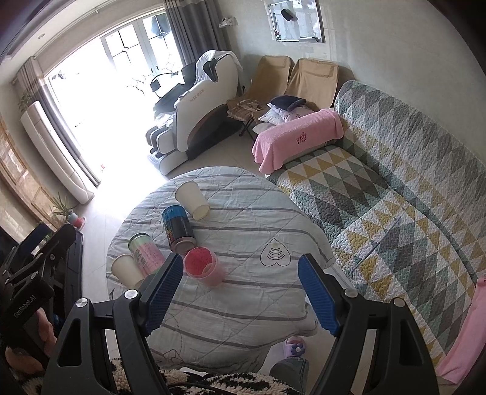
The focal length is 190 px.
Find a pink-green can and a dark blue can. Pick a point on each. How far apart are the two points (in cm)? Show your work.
Pink-green can: pixel (146, 252), depth ~ 38.4 cm
Dark blue can: pixel (178, 229), depth ~ 41.2 cm
Difference in the image plane ~ 9.0 cm
Depth difference = 41.2 - 38.4 = 2.8 cm
Total distance = sqrt(difference in the image plane**2 + depth difference**2) = sqrt(9.0**2 + 2.8**2) = 9.4 cm
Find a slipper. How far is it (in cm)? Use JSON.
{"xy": [295, 346], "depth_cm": 71.6}
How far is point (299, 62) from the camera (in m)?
1.209
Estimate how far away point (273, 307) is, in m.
0.317
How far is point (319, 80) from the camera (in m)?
1.110
